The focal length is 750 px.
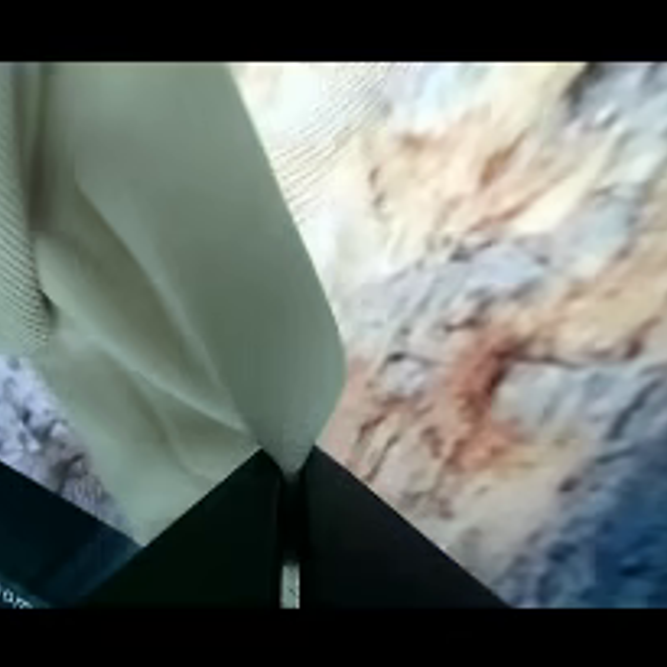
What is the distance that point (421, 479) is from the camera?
0.22 meters

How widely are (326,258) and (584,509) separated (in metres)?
0.10

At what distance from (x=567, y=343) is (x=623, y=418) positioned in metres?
0.03

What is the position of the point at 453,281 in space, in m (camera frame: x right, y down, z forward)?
(0.032, -0.014, 0.204)

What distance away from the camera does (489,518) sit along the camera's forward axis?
0.22 metres

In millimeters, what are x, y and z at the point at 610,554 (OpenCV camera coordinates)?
(78, 63, 212)

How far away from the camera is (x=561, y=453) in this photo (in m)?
0.21

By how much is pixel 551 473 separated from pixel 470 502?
2.4 cm

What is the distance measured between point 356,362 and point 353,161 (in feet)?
0.18

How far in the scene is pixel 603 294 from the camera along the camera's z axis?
198 millimetres

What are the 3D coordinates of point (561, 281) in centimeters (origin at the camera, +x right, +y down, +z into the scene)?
(5.9, -1.3, 19.9)

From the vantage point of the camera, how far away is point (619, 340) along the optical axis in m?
0.20

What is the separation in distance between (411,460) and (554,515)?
4.3cm

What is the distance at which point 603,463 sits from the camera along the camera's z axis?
0.681 ft

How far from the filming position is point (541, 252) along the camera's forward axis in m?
0.20

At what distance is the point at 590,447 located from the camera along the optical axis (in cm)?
20.7

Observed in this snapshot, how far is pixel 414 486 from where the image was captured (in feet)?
0.72

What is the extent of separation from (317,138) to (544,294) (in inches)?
2.87
